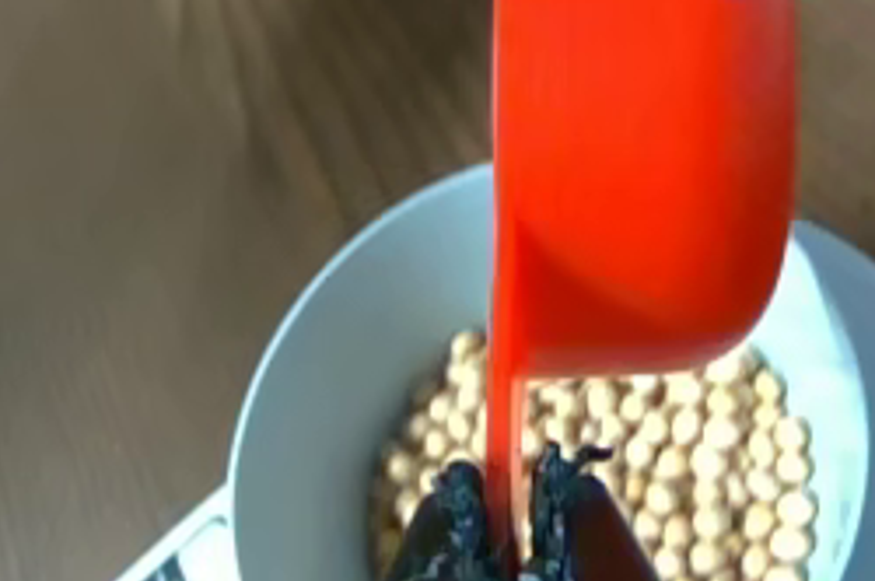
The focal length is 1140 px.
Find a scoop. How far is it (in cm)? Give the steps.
Position in the image: (645, 19)
Edges: (498, 193), (792, 199)
Size in the image = sqrt((792 - 498)^2 + (199 - 193)^2) = 294 px
True size ≈ 2.7 cm
Distance = focal length * true size / size in the image = 1140 * 2.7 / 294 = 10.5 cm
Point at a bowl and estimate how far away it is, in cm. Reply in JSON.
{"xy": [397, 295], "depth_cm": 24.8}
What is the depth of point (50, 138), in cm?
43.8
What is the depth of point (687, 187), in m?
0.098
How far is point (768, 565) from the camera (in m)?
0.213
